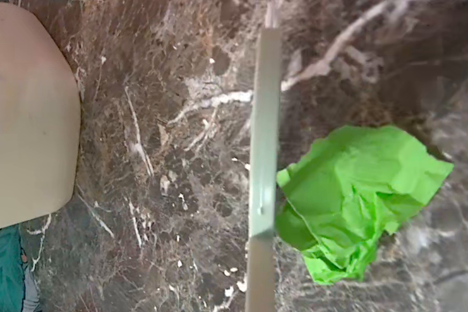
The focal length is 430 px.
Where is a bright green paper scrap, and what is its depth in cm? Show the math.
Location: (367, 177)
Opposite edges: (298, 249), (402, 131)
Size in pixels = √((402 − 298)² + (249 − 131)²) = 157 px
Physical size ≈ 6.1 cm
Depth = focal length × physical size ÷ size in pixels = 430 × 6.1 ÷ 157 = 16.7 cm
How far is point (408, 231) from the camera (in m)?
0.183
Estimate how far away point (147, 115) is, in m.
0.328
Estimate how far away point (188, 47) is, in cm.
27.3
